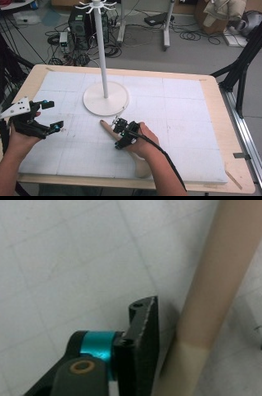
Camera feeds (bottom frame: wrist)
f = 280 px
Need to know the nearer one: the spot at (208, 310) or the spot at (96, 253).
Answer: spot at (208, 310)
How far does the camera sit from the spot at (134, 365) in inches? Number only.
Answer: 2.6
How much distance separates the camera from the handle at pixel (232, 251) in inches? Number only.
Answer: 3.5
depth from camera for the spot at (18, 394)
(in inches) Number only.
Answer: 4.7
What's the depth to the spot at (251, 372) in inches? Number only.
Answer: 3.9
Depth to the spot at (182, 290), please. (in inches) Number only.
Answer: 4.3
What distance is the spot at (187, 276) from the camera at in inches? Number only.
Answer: 4.3
